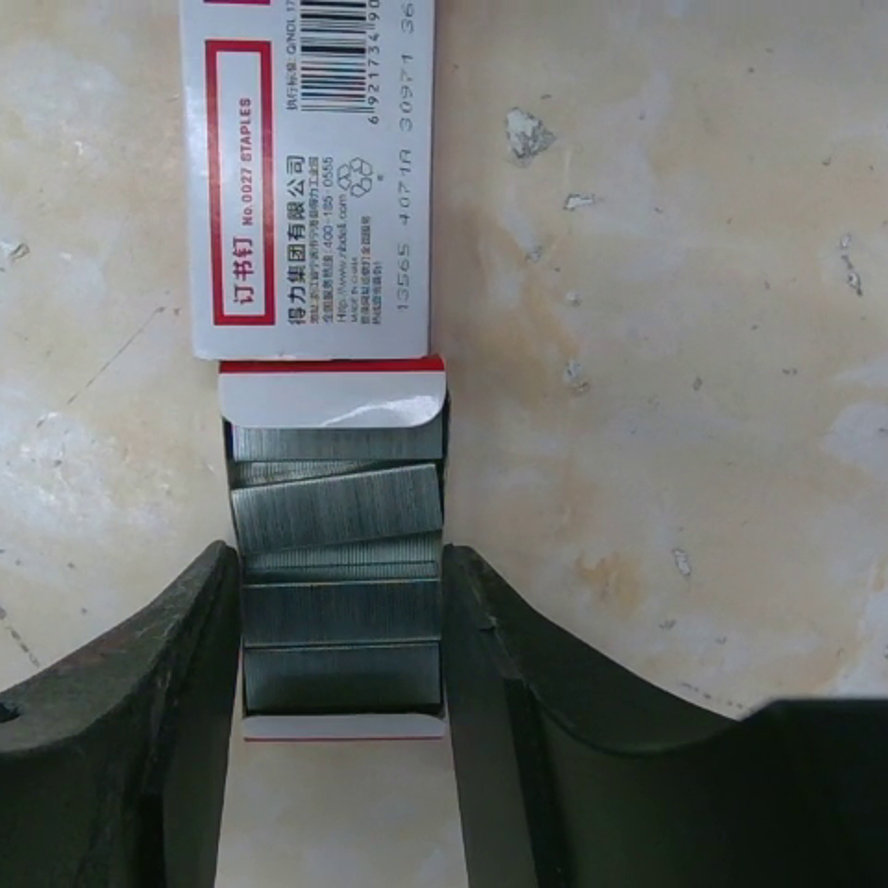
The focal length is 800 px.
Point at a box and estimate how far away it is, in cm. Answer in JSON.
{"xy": [308, 69], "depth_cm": 12.2}
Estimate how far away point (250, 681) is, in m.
0.145
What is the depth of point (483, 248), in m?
0.140
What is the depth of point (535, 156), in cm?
13.7
